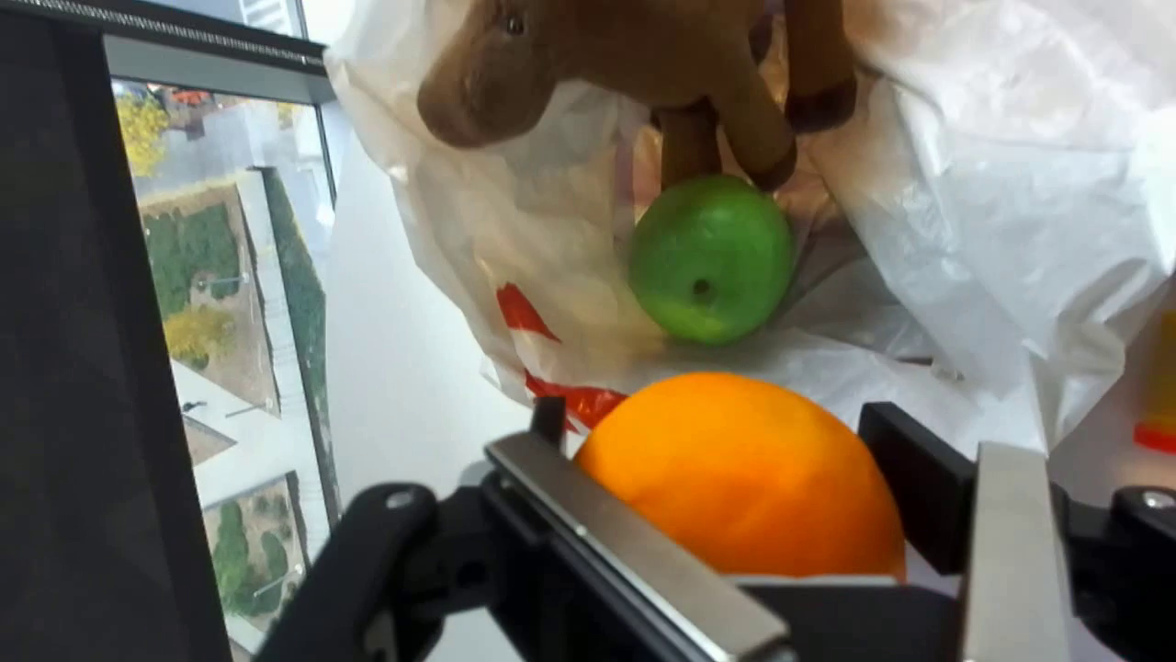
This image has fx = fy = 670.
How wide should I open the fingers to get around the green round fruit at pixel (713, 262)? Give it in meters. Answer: 0.074 meters
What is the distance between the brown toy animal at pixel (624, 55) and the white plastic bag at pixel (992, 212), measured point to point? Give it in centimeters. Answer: 14.8 centimeters
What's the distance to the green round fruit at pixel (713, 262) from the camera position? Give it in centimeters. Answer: 29.6 centimeters
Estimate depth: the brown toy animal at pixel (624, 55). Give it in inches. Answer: 9.8 inches
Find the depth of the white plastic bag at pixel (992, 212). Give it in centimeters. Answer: 24.9 centimeters
